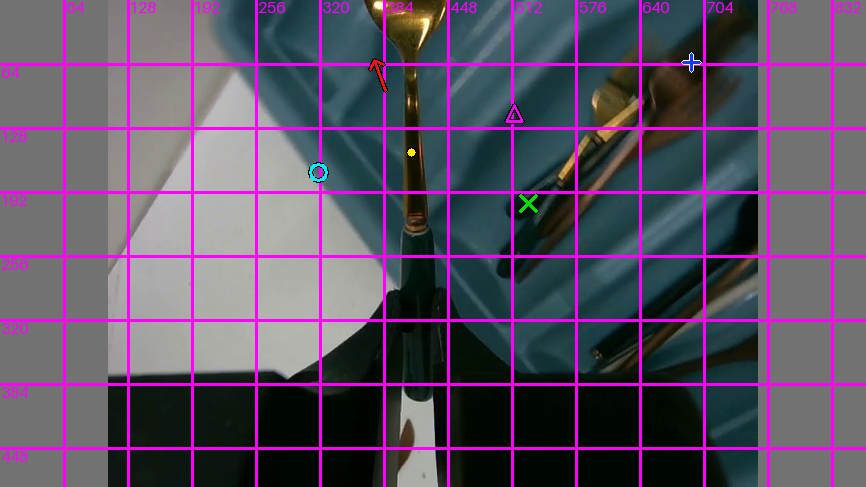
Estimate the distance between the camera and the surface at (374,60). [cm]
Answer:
31.9 cm
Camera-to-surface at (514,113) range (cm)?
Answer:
25.8 cm
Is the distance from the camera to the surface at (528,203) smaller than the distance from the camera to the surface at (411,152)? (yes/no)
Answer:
no
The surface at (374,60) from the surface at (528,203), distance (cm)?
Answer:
16.8 cm
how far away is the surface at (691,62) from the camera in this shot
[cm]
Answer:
25.5 cm
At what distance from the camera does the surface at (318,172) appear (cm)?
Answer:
30.2 cm
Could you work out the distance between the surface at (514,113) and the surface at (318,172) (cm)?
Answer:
14.9 cm
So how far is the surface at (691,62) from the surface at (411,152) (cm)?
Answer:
23.4 cm
